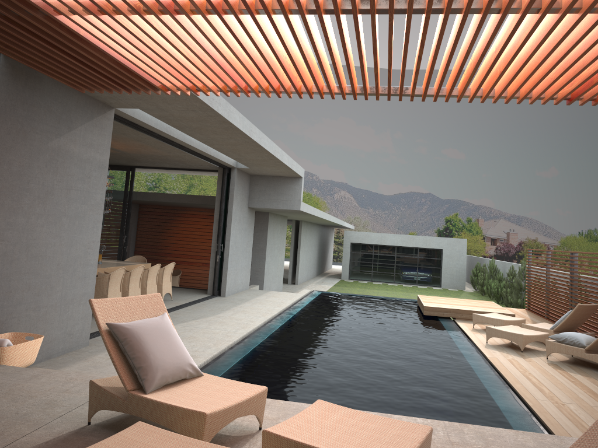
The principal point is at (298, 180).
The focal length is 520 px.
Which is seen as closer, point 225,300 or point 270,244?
point 225,300

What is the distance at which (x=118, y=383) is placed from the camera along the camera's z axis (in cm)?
362

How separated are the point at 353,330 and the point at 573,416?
14.9 ft

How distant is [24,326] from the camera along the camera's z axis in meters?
5.66

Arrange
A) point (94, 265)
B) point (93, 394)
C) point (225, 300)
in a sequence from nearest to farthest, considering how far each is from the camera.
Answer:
point (93, 394) → point (94, 265) → point (225, 300)

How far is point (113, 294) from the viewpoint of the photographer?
900 centimetres

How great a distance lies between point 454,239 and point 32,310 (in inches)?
1010

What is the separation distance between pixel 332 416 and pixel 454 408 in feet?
9.02

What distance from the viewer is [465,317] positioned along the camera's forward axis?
38.6 feet

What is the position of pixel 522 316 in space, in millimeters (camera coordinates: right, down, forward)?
(5741, 3483, 13229)

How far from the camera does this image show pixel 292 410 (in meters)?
4.06

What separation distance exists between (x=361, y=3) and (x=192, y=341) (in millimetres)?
5946

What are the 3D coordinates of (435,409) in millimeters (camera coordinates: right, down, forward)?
(1406, 2354, 5298)

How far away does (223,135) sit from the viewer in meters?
8.76

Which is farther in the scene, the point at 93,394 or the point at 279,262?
the point at 279,262

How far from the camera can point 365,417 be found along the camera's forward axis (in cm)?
322

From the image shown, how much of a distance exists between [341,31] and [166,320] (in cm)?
249

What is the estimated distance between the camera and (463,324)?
1124cm

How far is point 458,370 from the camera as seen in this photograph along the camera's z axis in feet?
23.1

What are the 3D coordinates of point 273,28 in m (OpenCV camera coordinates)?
(-0.17, -1.05, 3.54)

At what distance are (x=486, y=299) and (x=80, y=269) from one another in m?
20.8

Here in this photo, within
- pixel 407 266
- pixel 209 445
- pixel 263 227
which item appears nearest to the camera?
pixel 209 445
